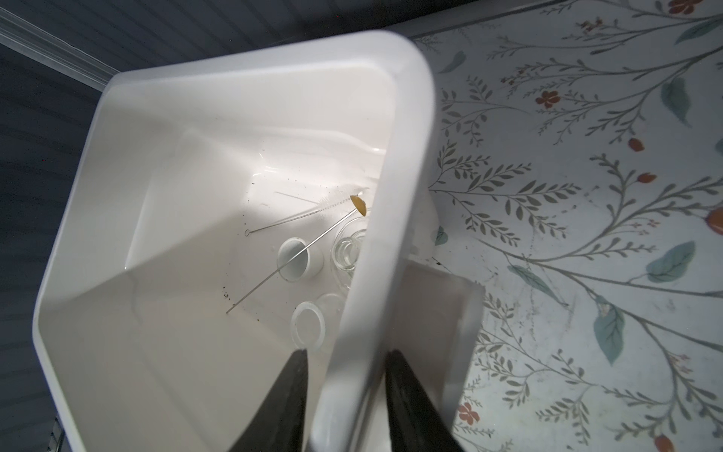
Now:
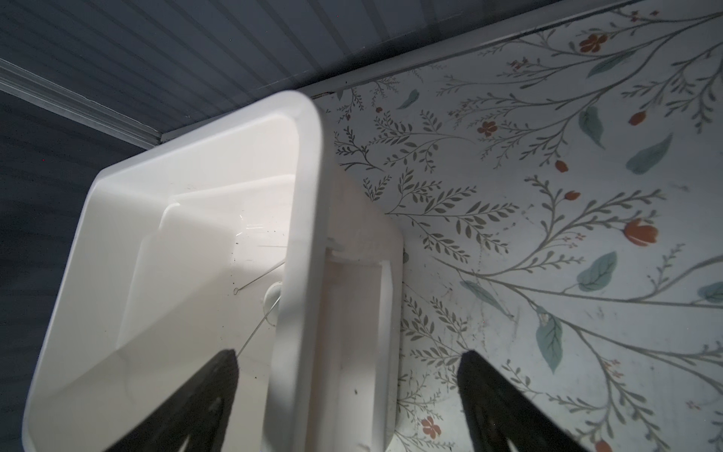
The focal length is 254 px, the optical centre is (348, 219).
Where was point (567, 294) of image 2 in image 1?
[633, 284]
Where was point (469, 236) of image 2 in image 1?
[520, 218]
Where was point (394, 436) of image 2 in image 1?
hidden
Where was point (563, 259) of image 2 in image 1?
[630, 247]
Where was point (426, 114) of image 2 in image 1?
[473, 80]
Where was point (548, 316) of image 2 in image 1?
[609, 307]
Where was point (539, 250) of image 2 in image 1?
[603, 236]
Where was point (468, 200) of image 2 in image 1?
[520, 178]
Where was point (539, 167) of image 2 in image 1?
[609, 145]
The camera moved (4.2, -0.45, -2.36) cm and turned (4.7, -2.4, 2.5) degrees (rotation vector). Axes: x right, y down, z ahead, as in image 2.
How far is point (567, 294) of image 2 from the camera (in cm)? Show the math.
Same point in image 1: (633, 284)
Lens distortion: small
Without the rotation = (633, 284) rotated by (-4.7, 2.4, -2.5) degrees = (669, 297)
Parallax in x = 669 - 567 = 102 px
Pixels from centre = 669 - 348 = 321 px
Depth = (focal length · move right - pixels from centre · move ahead) / parallax = (254 · 4.2 - 321 · (-2.36)) / 102 = (1066.8 - (-757.56)) / 102 = 1824.36 / 102 = 17.9 cm
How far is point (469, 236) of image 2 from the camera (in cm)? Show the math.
Same point in image 1: (520, 218)
Lens distortion: small
Without the rotation = (520, 218) rotated by (-4.7, 2.4, -2.5) degrees = (537, 231)
Parallax in x = 537 - 469 = 68 px
Pixels from centre = 537 - 348 = 189 px
Depth = (focal length · move right - pixels from centre · move ahead) / parallax = (254 · 4.2 - 189 · (-2.36)) / 68 = (1066.8 - (-446.04)) / 68 = 1512.84 / 68 = 22.2 cm
